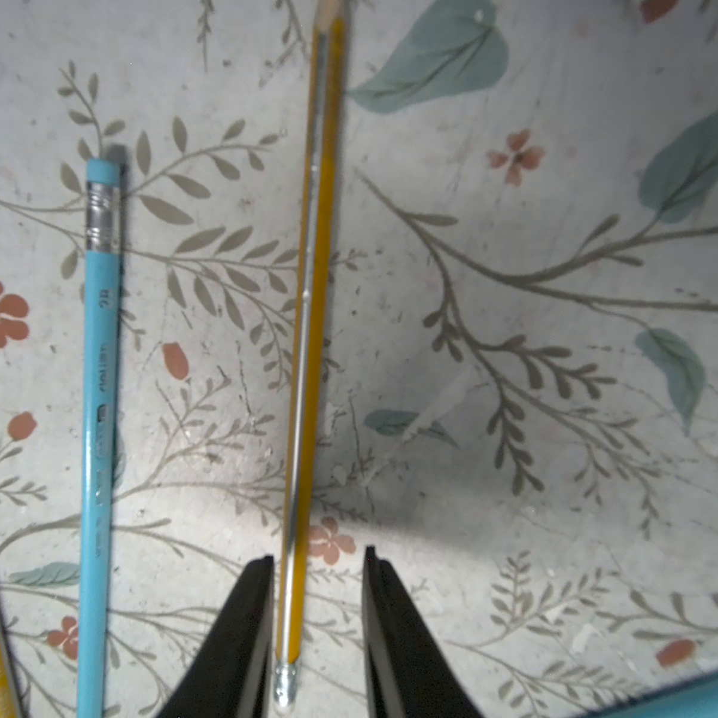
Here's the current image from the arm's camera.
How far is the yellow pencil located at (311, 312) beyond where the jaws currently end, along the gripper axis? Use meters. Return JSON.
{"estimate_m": 0.030}

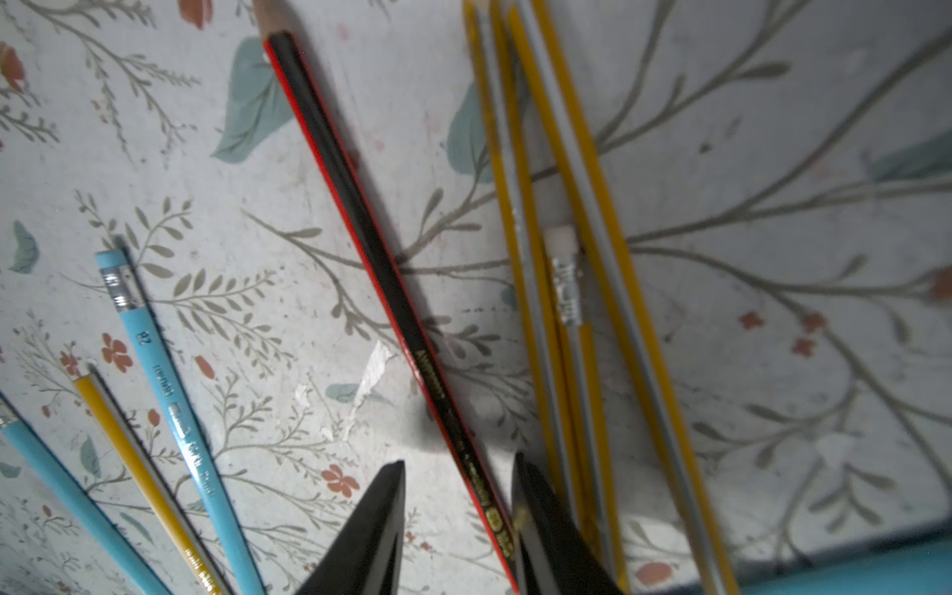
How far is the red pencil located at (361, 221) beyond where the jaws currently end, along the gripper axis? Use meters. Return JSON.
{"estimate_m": 0.015}

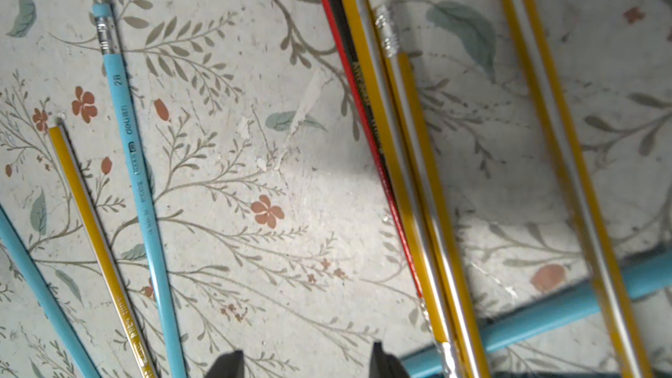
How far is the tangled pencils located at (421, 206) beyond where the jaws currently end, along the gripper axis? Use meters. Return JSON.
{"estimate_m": 0.040}

